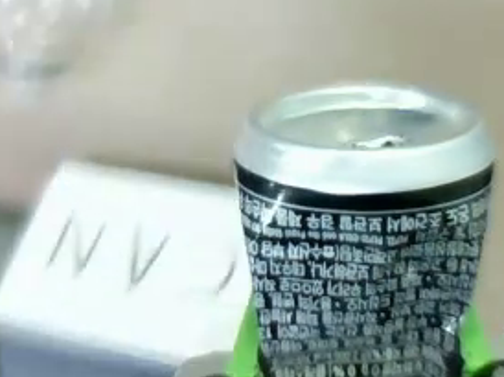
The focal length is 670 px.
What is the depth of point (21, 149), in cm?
37.2
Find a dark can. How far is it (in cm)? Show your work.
Pixel: (365, 291)
Edges: (255, 316), (465, 312)
Size in the image = √((465 − 255)² + (316 − 312)²) = 210 px
True size ≈ 3.8 cm
Distance from the camera = focal length × true size ÷ size in the image = 670 × 3.8 ÷ 210 = 12.1 cm
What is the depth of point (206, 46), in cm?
35.2
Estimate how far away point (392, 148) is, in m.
0.112
